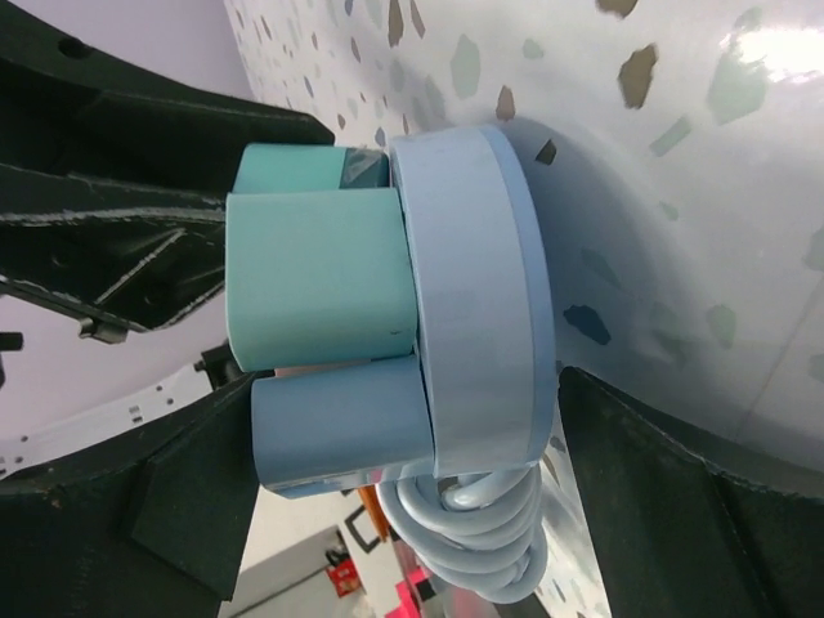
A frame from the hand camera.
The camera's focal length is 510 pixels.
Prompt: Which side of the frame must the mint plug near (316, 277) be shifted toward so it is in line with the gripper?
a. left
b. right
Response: b

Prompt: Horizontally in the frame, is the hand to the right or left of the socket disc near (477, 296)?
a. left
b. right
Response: a

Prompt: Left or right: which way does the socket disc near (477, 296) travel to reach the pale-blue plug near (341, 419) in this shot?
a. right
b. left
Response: b

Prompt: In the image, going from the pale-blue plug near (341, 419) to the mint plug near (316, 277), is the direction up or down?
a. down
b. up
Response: b

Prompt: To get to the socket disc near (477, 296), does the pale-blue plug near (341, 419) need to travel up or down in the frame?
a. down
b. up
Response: b

